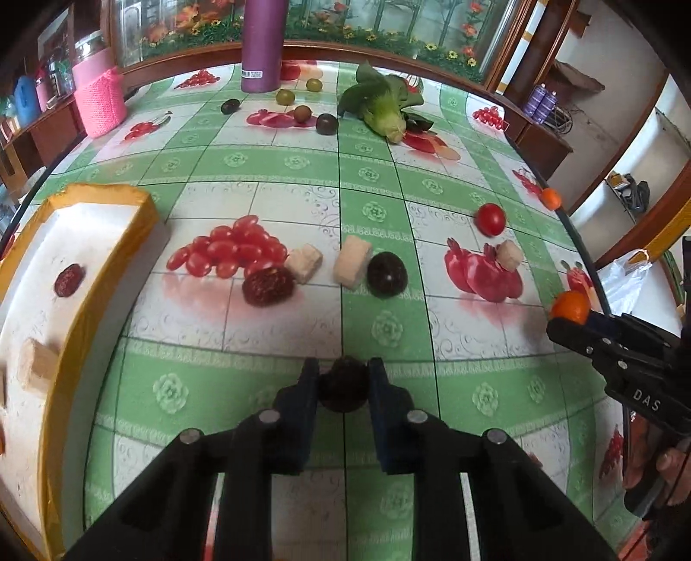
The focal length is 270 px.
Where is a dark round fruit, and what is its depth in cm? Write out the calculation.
Position in the image: (387, 275)
Edges: (380, 252), (391, 296)
Size in pixels = sqrt((391 - 380)^2 + (296 - 252)^2) = 45 px
Physical size ≈ 2.7 cm
Depth = focal length * physical size / size in pixels = 270 * 2.7 / 45 = 16.2 cm
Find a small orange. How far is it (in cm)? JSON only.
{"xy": [569, 310], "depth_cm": 13.3}
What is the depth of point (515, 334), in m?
0.176
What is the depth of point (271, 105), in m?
0.277
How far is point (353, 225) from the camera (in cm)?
19.2
